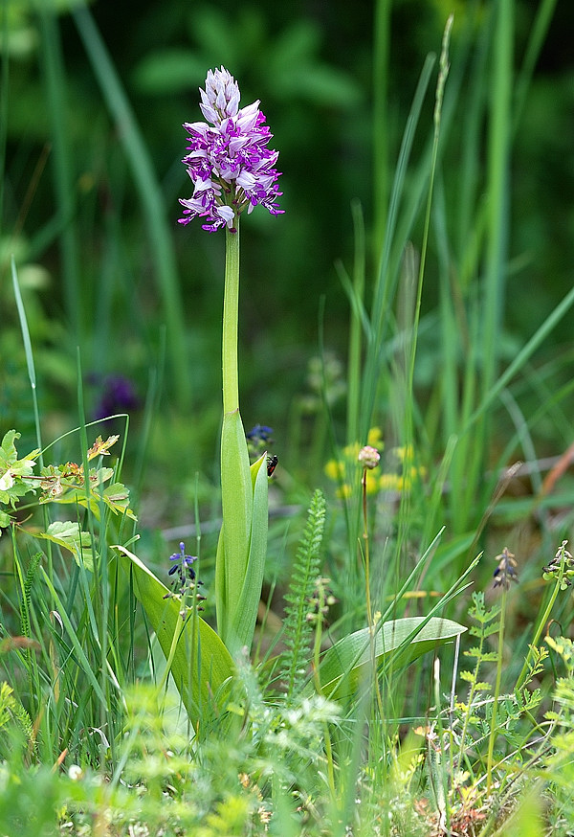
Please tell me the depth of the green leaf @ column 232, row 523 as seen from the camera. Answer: It's about 52.6 cm away.
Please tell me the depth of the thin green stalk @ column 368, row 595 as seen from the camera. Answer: It's about 49.8 cm away.
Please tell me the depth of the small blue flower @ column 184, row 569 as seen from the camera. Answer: It's about 52.5 cm away.
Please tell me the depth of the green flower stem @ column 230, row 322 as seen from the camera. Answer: It's about 52.9 cm away.
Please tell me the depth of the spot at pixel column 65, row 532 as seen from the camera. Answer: It's about 52.4 cm away.
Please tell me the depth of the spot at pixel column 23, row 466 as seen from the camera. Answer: It's about 52.5 cm away.
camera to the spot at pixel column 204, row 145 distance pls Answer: I'd say 51.0 cm.
